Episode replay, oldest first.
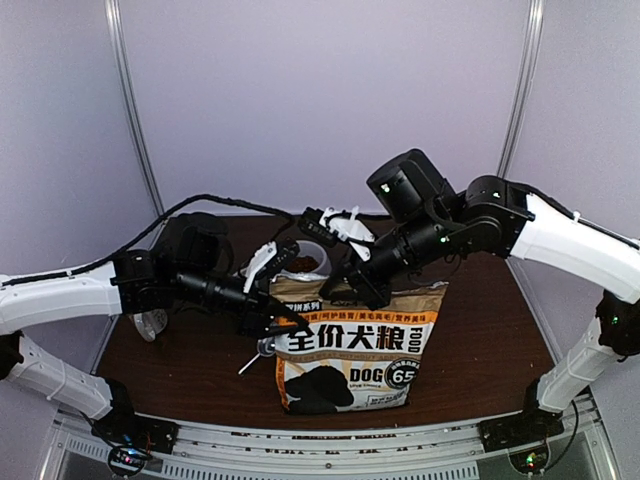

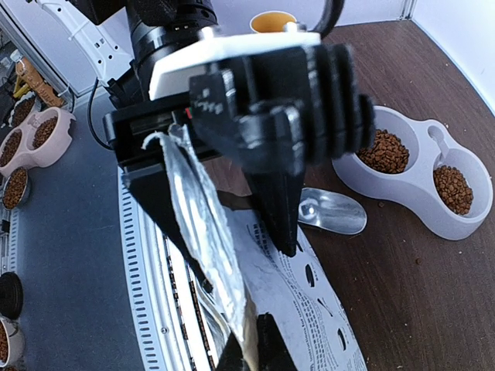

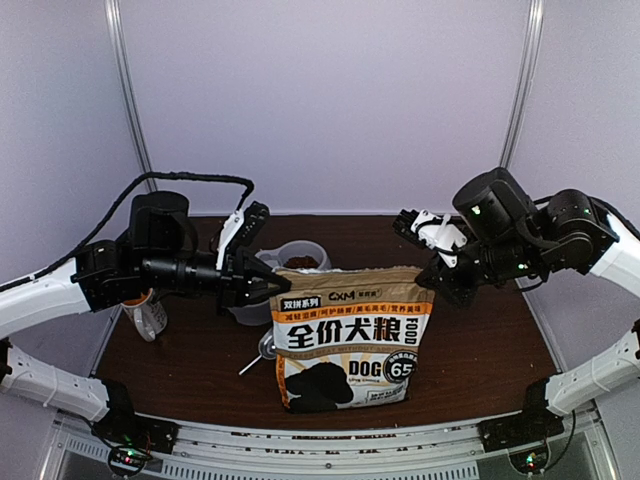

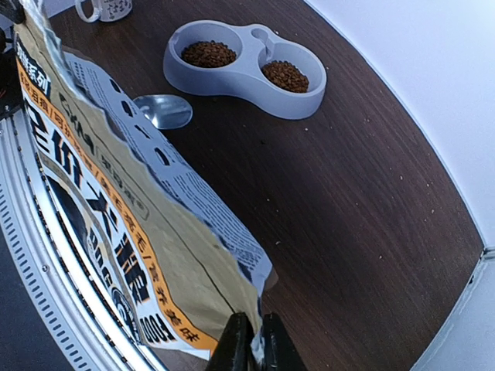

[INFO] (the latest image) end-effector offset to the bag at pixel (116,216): Left 3.0 inches, up 0.7 inches, forward 1.9 inches.
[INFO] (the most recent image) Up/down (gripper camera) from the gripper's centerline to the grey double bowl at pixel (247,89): Up.
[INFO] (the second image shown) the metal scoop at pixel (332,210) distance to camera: 13.5 inches.
